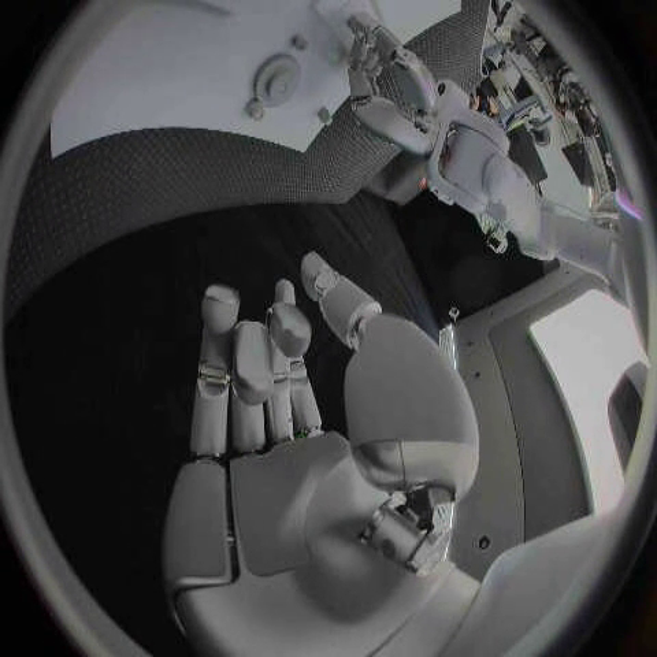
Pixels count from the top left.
Could you work out the distance between pixel x=308, y=132 and pixel x=478, y=360 in metres? Estimated: 3.378 m.
Depth check: which is nearer the camera, pixel x=301, y=156 or pixel x=474, y=259? Pixel x=301, y=156, by the look of it.
Which would the camera see as farther away: pixel x=478, y=360 or pixel x=192, y=162? It would be pixel x=478, y=360.
